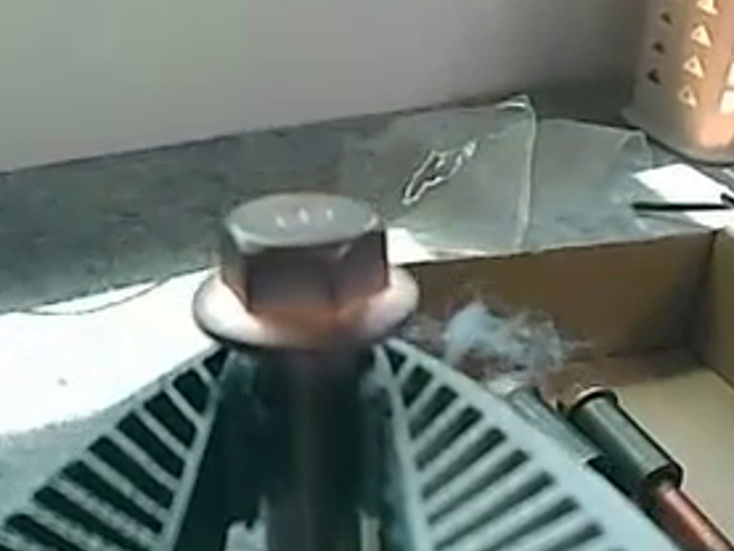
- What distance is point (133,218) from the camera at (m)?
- It's about 0.499 meters away.
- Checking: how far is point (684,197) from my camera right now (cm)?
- The camera is 58.2 centimeters from point (684,197).
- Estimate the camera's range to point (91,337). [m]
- That's 0.421 meters.
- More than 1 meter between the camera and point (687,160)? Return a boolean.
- False
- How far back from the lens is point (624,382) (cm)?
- About 42.6 centimeters from the camera.
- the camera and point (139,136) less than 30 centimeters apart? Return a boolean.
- False
